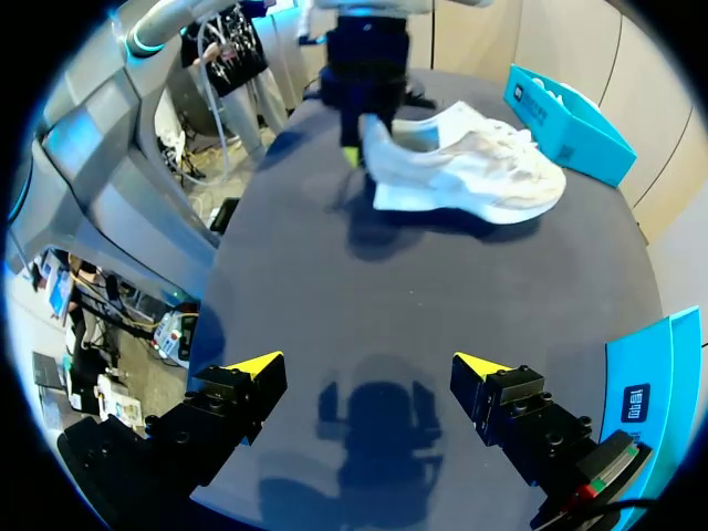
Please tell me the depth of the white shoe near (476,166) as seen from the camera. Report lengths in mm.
237 millimetres
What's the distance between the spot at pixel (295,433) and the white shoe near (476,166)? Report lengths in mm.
382 millimetres
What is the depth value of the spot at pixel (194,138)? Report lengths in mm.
1905 millimetres
